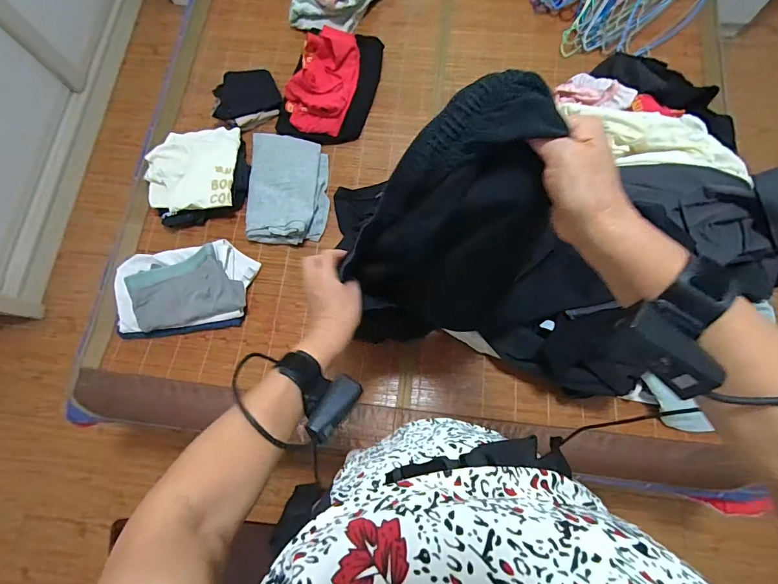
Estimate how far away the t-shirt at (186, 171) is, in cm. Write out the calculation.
Edges: (144, 158), (237, 158)
Real size ≈ 22.7 cm
Apparent size = 237 - 144 = 93 px
Focal length ≈ 390 px
Depth = focal length · real size / apparent size = 390 · 22.7 / 93 = 95.2 cm
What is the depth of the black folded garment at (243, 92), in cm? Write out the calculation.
Edges: (213, 95), (281, 95)
Real size ≈ 17.9 cm
Apparent size = 281 - 213 = 68 px
Depth = focal length · real size / apparent size = 390 · 17.9 / 68 = 102.7 cm
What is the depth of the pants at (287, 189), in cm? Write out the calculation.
Edges: (287, 136), (287, 244)
Real size ≈ 27.0 cm
Apparent size = 244 - 136 = 108 px
Depth = focal length · real size / apparent size = 390 · 27.0 / 108 = 97.5 cm
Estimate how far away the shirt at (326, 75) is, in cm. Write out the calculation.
Edges: (343, 31), (303, 133)
Real size ≈ 28.2 cm
Apparent size = √((343 - 303)² + (133 - 31)²) = 110 px
Depth = focal length · real size / apparent size = 390 · 28.2 / 110 = 100.0 cm
